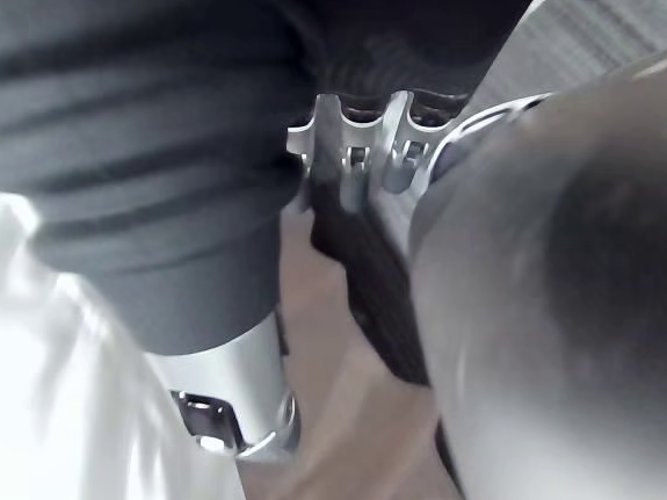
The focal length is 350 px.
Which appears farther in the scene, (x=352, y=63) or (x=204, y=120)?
(x=352, y=63)

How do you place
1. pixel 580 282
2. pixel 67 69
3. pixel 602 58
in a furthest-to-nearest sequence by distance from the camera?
1. pixel 602 58
2. pixel 580 282
3. pixel 67 69

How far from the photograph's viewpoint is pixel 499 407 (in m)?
0.07

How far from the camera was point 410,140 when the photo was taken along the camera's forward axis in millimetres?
127

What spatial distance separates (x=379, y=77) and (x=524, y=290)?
5.0 centimetres

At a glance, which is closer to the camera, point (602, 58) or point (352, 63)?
point (352, 63)

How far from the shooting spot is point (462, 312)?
8.6 centimetres

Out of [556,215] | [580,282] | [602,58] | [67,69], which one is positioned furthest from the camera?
[602,58]

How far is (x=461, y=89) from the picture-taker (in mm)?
82

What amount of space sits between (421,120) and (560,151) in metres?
0.04

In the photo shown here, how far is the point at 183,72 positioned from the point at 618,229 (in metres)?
0.09

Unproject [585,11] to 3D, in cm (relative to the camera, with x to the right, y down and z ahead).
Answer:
(35.2, -33.5, 50.6)

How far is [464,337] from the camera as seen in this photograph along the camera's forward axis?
78 millimetres

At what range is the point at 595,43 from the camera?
19.88 inches

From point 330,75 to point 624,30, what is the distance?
0.64 meters

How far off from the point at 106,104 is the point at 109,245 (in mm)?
18

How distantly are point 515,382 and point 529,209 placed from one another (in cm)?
5.3

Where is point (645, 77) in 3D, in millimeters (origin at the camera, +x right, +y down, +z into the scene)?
(83, -46, 96)

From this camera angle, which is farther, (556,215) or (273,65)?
(556,215)

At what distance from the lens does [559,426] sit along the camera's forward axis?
5.5cm

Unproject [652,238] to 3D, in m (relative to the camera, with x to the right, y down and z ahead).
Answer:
(0.066, -0.002, 0.076)

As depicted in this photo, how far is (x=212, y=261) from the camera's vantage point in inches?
1.98

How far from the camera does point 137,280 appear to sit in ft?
0.16
